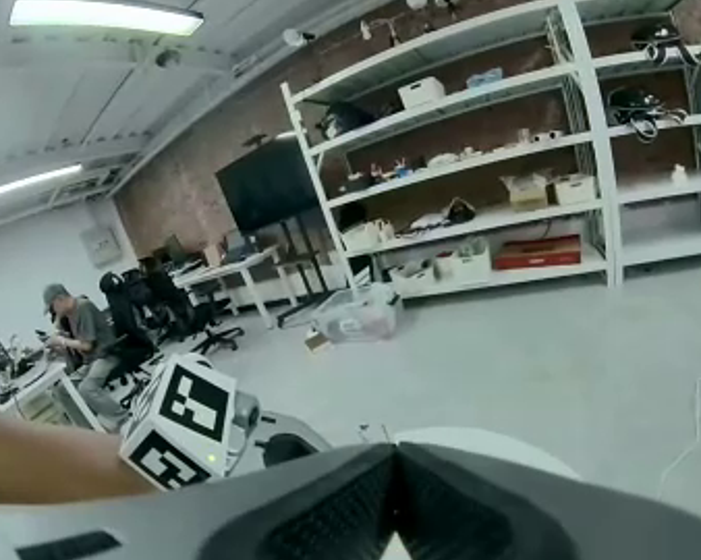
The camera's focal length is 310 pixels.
Q1. What's the 3D distance the point at (268, 266) to the point at (349, 324)?
[1] 846 centimetres
[2] 1848 centimetres
[3] 177 centimetres
[4] 387 centimetres
A1. [3] 177 centimetres

Q2. What's the 3D distance the point at (341, 368) to the point at (583, 386)?
[1] 144 centimetres
[2] 209 centimetres
A2. [1] 144 centimetres

Q3. What's the 3D distance the point at (189, 229) to the point at (361, 274)?
[1] 460 centimetres
[2] 162 centimetres
[3] 273 centimetres
A3. [3] 273 centimetres

Q4. What distance separates the point at (189, 229) from the camera?
[1] 415 centimetres
[2] 45 centimetres
[3] 198 centimetres
[4] 94 centimetres
A4. [1] 415 centimetres

Q5. farther from camera: the point at (268, 266) or the point at (361, 274)?
[1] the point at (361, 274)
[2] the point at (268, 266)
A5. [2] the point at (268, 266)

Q6. Estimate the camera's range to the point at (455, 187).
[1] 402 centimetres
[2] 240 centimetres
[3] 144 centimetres
A6. [2] 240 centimetres

Q7. Does the point at (349, 324) fall at a range of less than 500 centimetres from the camera?
[1] Yes
[2] No
A7. [1] Yes

